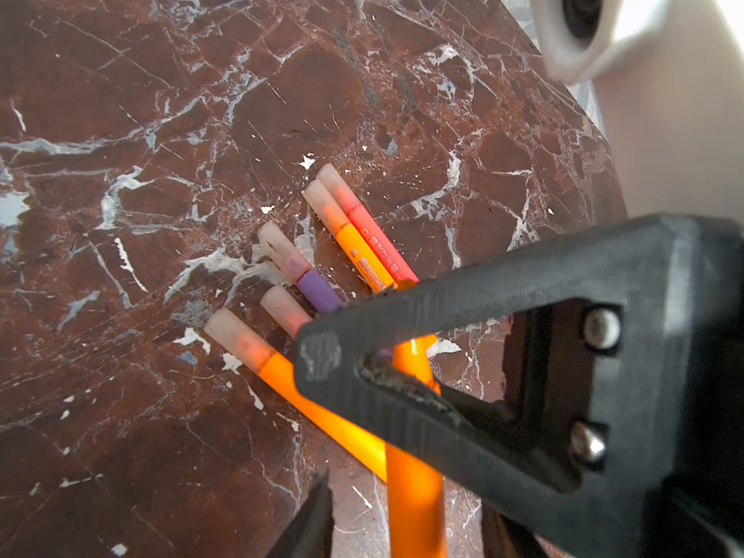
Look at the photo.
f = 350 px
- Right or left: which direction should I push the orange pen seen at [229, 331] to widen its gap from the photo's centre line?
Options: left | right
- left
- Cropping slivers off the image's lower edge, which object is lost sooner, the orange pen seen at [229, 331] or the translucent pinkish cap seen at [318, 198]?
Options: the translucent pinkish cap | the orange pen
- the orange pen
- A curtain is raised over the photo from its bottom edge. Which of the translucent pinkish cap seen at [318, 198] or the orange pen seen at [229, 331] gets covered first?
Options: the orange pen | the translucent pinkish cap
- the orange pen
